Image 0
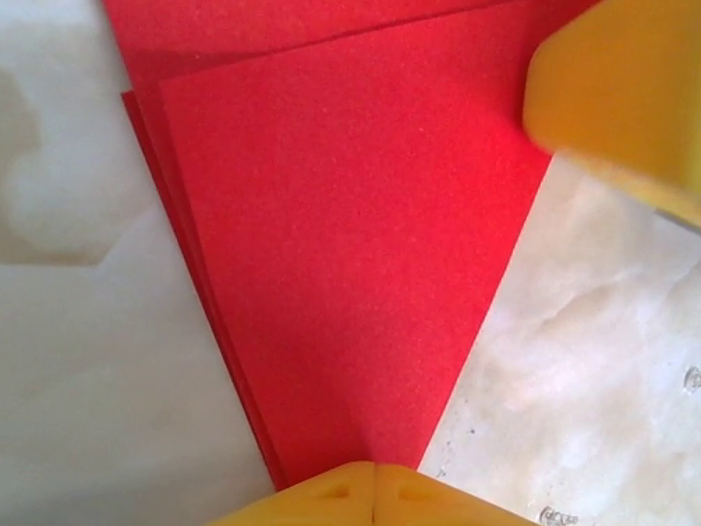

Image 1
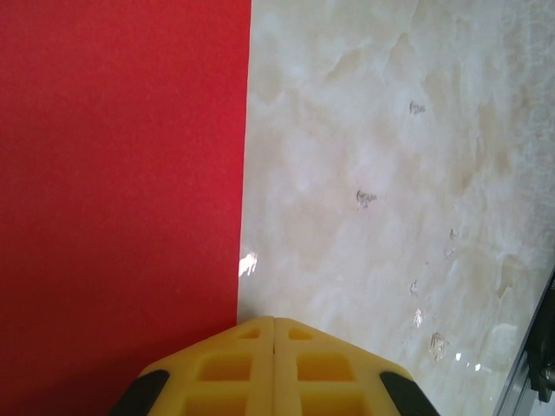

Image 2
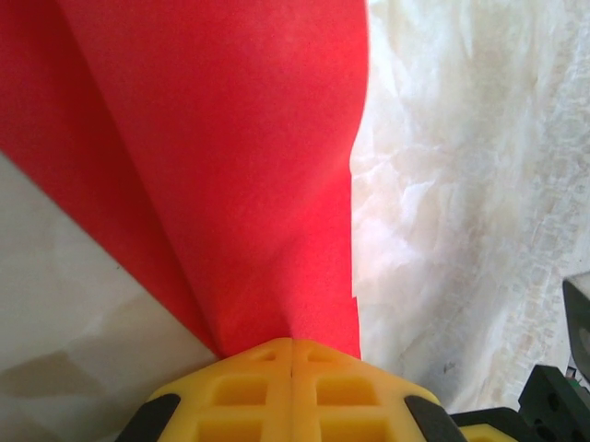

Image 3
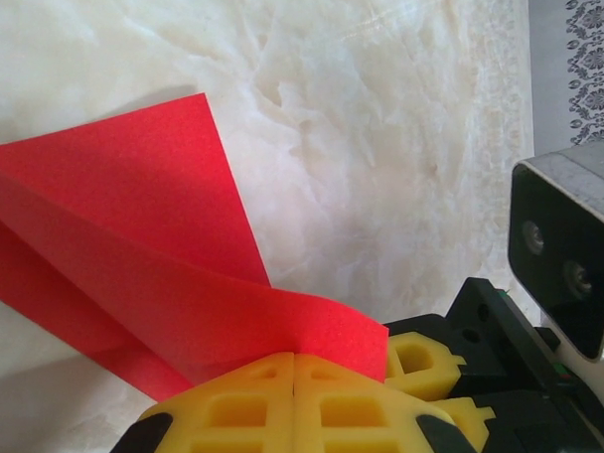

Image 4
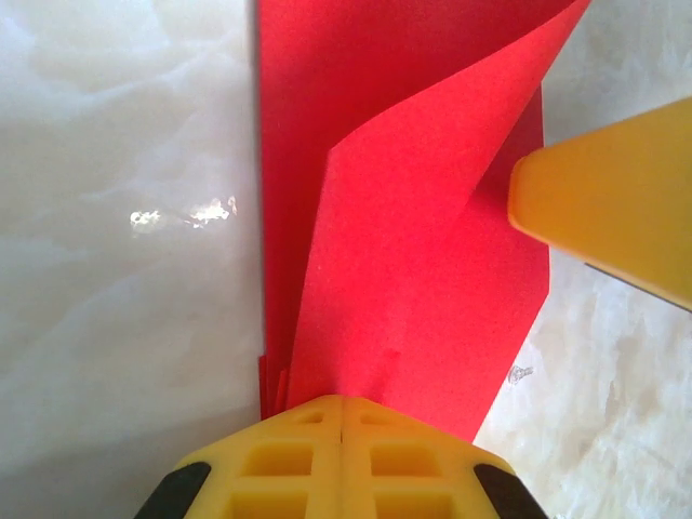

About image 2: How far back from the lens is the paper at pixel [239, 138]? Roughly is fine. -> 7 cm
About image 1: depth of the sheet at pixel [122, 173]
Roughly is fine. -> 7 cm
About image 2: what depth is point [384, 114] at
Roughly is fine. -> 10 cm
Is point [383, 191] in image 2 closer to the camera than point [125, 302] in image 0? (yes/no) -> No
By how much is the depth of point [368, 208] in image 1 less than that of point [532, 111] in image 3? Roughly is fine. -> 44 cm
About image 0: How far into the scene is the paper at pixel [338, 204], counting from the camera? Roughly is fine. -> 8 cm
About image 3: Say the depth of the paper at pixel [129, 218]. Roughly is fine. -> 10 cm
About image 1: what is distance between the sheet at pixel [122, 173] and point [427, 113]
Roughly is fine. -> 14 cm
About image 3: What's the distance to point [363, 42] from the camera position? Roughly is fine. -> 19 cm
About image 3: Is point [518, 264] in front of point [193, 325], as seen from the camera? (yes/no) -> No
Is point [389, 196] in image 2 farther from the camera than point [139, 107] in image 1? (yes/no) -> Yes
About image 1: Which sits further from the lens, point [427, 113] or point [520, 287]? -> Point [520, 287]
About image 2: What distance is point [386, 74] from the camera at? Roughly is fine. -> 10 cm
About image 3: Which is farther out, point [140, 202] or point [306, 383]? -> Point [140, 202]
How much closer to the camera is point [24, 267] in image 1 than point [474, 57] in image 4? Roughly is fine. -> 6 cm
